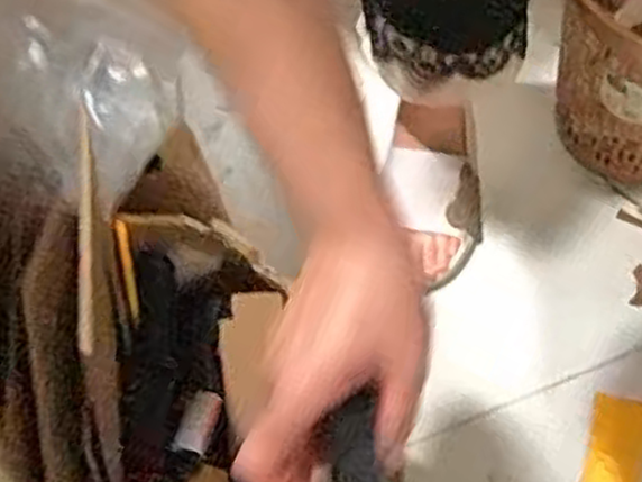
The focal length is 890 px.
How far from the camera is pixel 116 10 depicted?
64.0 centimetres

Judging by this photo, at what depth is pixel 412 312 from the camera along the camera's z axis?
42.7 cm

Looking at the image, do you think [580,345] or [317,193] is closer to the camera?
[317,193]

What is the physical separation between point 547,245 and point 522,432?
0.22 m

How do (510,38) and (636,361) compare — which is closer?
(510,38)

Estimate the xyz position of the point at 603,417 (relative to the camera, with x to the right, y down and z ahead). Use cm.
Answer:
(28.8, 18.0, 88.2)

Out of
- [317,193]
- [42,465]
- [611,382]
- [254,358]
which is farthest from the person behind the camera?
[611,382]

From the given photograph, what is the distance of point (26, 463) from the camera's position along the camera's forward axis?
0.59m

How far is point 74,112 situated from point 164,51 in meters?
0.08

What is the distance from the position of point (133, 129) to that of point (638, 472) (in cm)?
57.6

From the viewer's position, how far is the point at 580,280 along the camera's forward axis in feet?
3.12

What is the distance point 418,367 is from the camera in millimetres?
427

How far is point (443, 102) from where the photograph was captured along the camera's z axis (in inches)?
37.98

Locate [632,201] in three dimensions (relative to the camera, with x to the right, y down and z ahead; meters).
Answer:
(0.357, -0.045, 0.986)

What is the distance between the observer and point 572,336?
3.025 feet

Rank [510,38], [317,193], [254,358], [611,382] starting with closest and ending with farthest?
1. [317,193]
2. [254,358]
3. [510,38]
4. [611,382]

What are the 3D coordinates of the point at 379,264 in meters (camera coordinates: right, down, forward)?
(0.029, 0.011, 0.424)

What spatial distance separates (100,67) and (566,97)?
522 millimetres

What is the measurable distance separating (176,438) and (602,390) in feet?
1.45

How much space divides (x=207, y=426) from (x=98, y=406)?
0.10 metres

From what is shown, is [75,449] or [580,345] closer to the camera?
[75,449]

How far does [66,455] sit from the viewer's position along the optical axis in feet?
2.07

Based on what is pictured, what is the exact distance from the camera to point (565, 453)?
2.852ft
